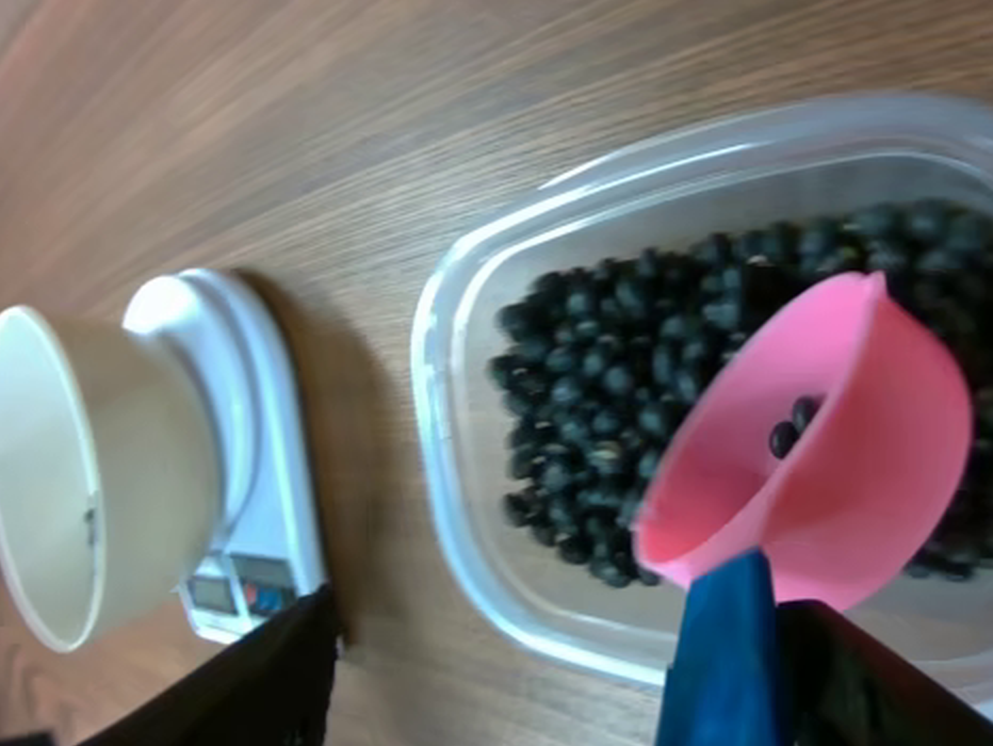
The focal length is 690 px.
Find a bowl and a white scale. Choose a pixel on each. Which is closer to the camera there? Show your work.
Bowl: at (99, 467), depth ≈ 28.2 cm
White scale: at (194, 307), depth ≈ 35.2 cm
Comparison: 28.2 < 35.2
Closer: bowl
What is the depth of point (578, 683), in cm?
27.0
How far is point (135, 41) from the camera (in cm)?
44.2
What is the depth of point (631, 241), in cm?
18.1
